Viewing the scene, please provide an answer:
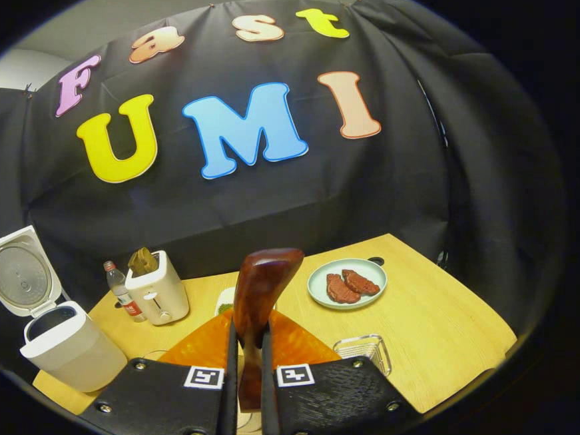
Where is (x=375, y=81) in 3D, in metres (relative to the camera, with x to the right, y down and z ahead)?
(0.369, -0.585, 0.617)

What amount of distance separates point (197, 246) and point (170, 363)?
666 mm

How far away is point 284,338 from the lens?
0.322ft

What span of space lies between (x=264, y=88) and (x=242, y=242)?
594mm

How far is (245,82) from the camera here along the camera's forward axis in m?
0.555

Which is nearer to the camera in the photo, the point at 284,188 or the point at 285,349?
the point at 285,349

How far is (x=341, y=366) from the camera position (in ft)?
0.211

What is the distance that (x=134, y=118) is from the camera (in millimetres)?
494

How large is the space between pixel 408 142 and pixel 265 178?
22.79 inches

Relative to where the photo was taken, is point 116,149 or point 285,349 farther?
point 116,149

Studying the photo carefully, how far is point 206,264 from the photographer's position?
694 millimetres

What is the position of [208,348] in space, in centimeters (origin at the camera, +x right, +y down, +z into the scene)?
(-3.6, 7.3, 8.0)

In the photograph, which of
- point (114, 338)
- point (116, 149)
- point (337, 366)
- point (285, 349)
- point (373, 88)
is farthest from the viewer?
point (373, 88)

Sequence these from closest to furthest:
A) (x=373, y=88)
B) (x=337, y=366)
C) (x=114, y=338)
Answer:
(x=337, y=366), (x=114, y=338), (x=373, y=88)

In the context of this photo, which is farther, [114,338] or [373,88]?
[373,88]

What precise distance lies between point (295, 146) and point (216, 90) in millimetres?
336

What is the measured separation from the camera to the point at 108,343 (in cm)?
24.1

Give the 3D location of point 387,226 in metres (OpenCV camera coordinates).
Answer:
(0.386, 0.039, 0.775)

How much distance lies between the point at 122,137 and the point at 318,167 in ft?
2.230

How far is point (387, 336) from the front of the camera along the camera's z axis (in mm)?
327

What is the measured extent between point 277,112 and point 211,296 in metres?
0.683

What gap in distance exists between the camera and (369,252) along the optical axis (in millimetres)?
666

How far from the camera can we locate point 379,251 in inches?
25.88
